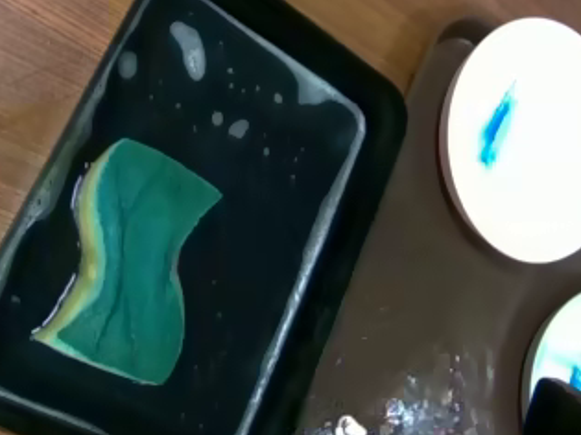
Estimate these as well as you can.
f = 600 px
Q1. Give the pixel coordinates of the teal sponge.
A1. x=130, y=258

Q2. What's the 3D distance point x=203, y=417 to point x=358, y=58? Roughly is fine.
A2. 257 millimetres.

